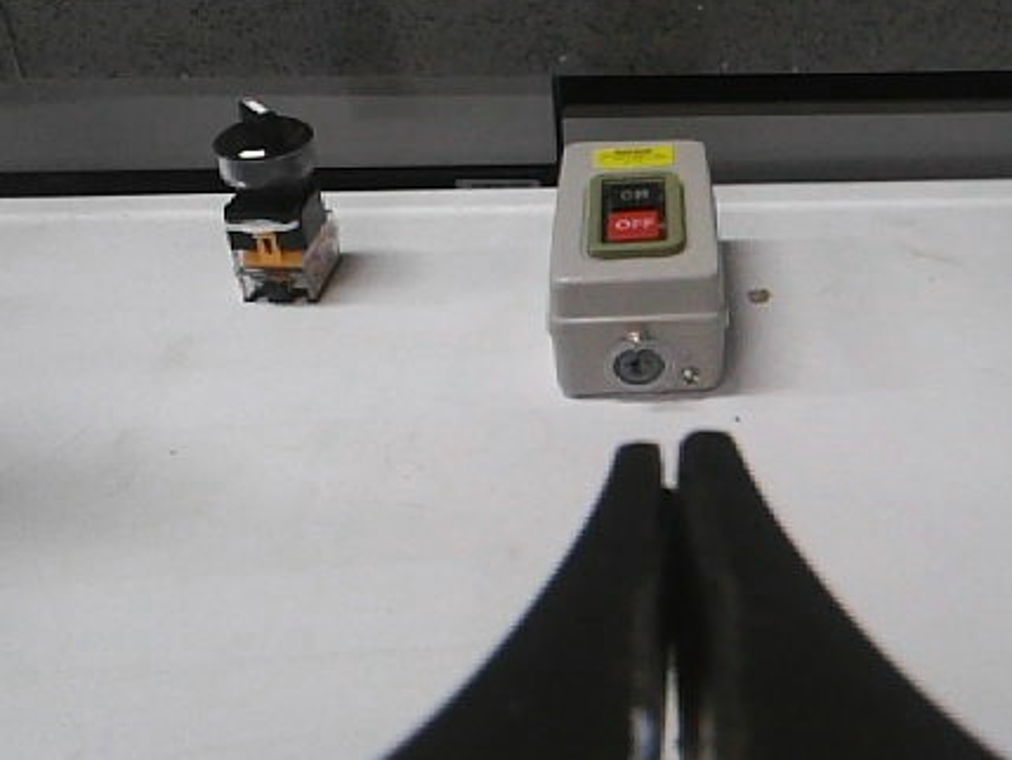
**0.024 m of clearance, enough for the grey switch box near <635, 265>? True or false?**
false

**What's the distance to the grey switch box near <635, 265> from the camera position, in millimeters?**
~375 mm

